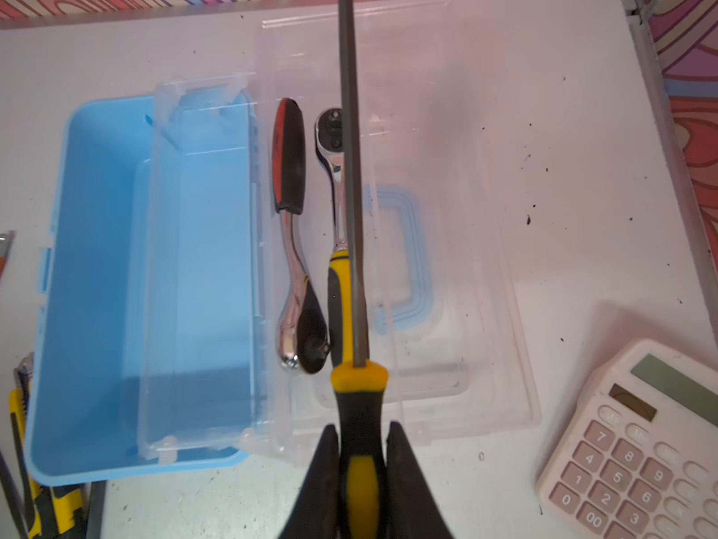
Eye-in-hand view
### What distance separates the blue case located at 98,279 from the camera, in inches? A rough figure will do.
10

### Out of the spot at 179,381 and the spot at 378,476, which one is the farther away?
spot at 179,381

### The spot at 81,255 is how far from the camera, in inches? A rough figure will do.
10

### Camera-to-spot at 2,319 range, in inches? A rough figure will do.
11

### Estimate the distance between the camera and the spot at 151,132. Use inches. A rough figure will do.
11

